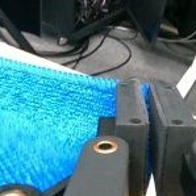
Is the distance from the camera to pixel (29, 42) greater than the distance to pixel (195, 115)?
Answer:
yes
Does pixel (125, 93) fall at a range of less than 0.07 m from the camera?
Answer:
no
Tell me the distance from the viewpoint to pixel (107, 53). I need it in meters.
Answer:
approx. 1.69 m
what's the real distance pixel (195, 115) to pixel (62, 59)
I need it in meters.
Answer:
approx. 0.76 m
depth of pixel (109, 71)
I need it in meters.
Answer:
approx. 1.55 m
From where this photo was taken, how far away is pixel (62, 59) (meters)?
Answer:
approx. 1.58 m
Quick check: how far is pixel (54, 11) from pixel (109, 71) (meters)?
Answer:
approx. 0.43 m
how far away is pixel (54, 11) from the camera in this shot
I need it in meters.
Answer:
approx. 1.53 m
